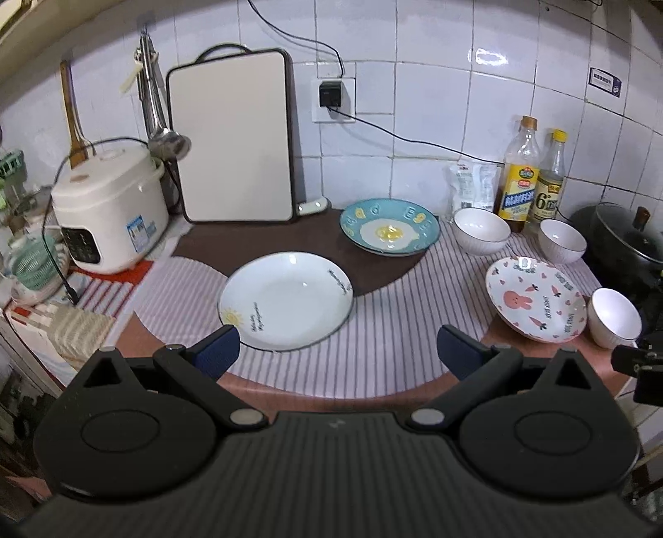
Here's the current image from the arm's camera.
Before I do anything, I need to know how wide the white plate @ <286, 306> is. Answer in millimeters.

Around 203 mm

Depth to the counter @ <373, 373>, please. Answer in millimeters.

Around 382 mm

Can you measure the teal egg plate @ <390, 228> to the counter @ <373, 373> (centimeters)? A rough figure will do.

Around 34 cm

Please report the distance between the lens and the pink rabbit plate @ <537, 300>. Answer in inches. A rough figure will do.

Around 18 in

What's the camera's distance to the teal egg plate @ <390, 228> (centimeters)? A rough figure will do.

Around 64 cm

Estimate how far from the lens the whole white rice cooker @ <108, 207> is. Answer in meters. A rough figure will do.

Around 0.46 m

